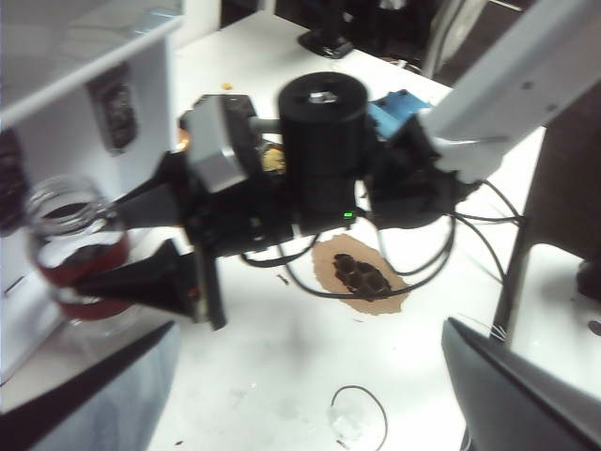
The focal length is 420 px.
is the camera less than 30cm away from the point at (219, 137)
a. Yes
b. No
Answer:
a
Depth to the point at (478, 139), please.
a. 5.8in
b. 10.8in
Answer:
b
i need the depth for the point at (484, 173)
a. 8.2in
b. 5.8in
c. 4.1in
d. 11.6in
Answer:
d
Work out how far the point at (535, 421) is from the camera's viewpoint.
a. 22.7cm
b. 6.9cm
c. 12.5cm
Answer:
b
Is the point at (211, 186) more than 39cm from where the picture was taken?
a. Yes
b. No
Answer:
b
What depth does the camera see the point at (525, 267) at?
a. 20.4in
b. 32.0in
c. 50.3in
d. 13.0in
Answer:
a
